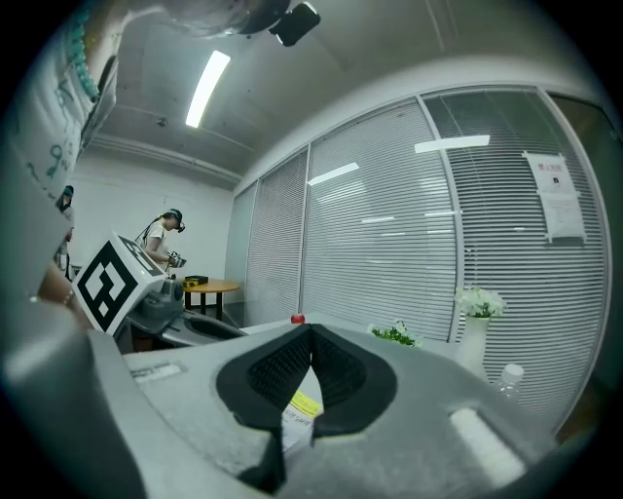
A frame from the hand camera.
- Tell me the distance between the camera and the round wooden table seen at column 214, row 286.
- Roughly 169.3 centimeters from the viewpoint.
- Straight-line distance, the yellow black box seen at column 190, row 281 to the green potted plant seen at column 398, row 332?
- They're about 202.5 centimeters apart.
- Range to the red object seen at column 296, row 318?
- It's 77.9 centimeters away.
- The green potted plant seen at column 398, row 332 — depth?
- The green potted plant seen at column 398, row 332 sits about 40.1 centimeters away.
